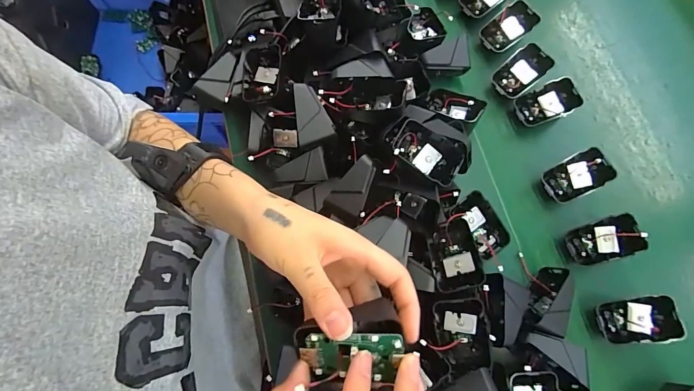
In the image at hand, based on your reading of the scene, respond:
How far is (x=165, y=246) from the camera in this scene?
0.804 feet

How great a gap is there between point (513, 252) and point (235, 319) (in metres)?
0.321

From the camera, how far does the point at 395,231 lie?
0.325 m

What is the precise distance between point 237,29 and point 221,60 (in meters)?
0.056

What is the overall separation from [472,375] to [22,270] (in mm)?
317

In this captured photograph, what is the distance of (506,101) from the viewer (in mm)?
451

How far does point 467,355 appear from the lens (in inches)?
12.93

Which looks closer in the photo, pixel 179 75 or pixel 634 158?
pixel 634 158

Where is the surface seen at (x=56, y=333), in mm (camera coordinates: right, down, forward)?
(-146, 69, 176)

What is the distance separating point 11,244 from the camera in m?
0.159

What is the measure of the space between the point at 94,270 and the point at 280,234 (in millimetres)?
105

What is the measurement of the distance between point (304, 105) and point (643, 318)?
411mm

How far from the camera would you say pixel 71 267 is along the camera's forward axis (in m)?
0.185

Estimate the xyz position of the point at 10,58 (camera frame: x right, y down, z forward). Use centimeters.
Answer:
(-20.1, -8.2, 21.0)

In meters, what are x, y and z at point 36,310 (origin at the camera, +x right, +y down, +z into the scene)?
(-0.149, 0.055, 0.168)

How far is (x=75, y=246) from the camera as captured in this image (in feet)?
0.611

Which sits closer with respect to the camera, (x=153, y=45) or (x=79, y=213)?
(x=79, y=213)

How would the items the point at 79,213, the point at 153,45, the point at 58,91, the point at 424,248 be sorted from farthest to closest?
the point at 153,45, the point at 424,248, the point at 58,91, the point at 79,213

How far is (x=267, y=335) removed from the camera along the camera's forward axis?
39.2 centimetres

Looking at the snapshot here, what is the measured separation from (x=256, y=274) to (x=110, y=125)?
192mm

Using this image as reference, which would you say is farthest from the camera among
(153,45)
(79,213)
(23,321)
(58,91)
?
(153,45)

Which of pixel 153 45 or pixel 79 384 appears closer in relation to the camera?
pixel 79 384

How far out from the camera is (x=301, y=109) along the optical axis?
1.186 feet
